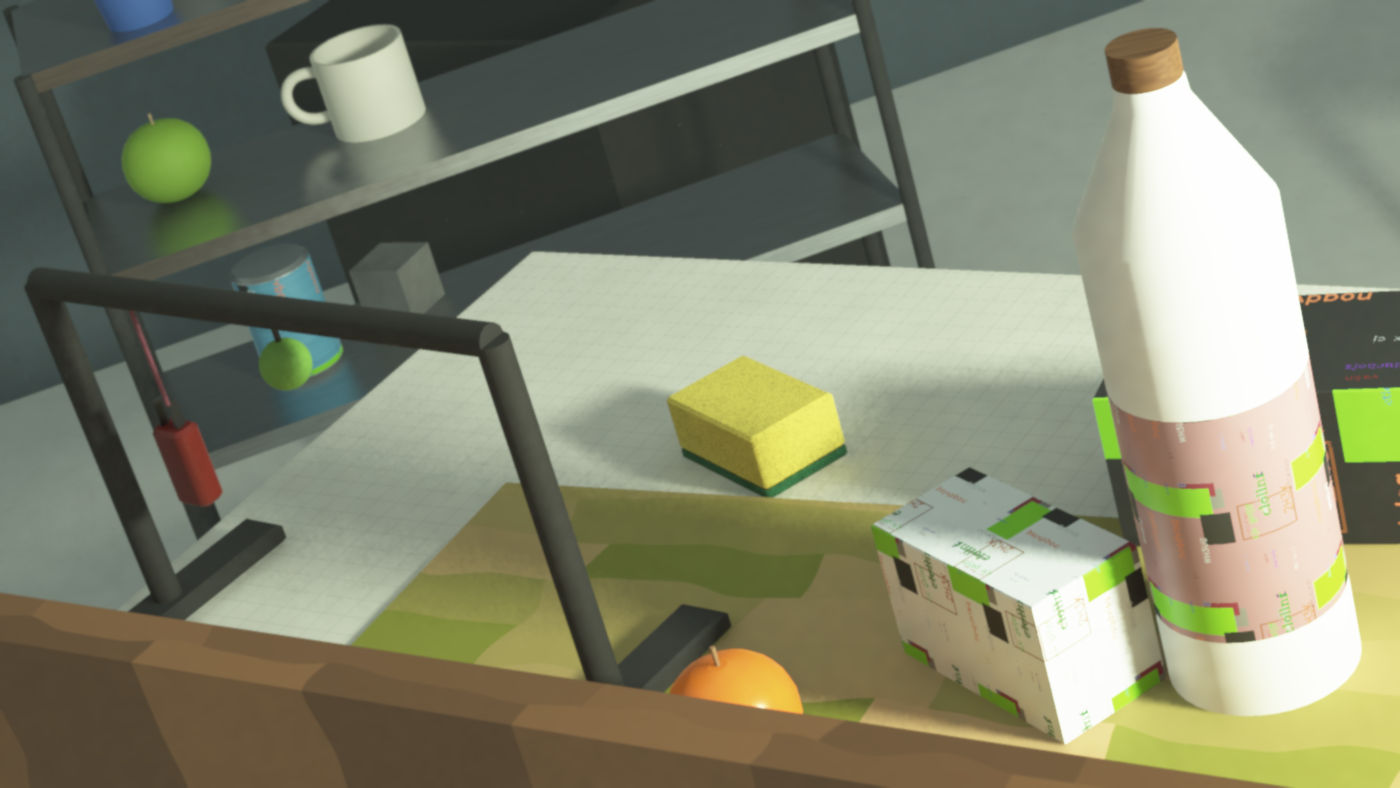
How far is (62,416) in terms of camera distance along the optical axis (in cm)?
412.9

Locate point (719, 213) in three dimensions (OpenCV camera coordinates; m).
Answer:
(0.018, -0.170, 2.699)

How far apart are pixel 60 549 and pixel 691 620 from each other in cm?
245.6

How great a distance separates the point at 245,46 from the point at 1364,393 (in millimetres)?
2972

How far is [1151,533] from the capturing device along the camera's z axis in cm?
126.4

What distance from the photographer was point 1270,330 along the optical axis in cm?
120.2

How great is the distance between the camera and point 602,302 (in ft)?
6.056

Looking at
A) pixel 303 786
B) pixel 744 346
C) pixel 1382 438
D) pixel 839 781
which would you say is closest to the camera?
pixel 839 781

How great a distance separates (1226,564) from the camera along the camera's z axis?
4.088ft

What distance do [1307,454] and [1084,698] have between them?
155 mm

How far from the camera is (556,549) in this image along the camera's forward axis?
136.3 centimetres

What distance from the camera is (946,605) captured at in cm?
133.6

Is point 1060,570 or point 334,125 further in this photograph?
point 334,125

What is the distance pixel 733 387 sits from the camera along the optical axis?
5.276 ft

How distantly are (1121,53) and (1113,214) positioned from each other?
0.067 metres

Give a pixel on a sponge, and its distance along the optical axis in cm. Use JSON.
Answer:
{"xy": [757, 426], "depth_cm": 156.1}

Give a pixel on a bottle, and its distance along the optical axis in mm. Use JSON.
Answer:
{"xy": [1212, 397], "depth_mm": 1206}

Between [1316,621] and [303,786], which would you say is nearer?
[303,786]

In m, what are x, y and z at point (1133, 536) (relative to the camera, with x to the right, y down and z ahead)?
(0.216, 0.071, 1.425)
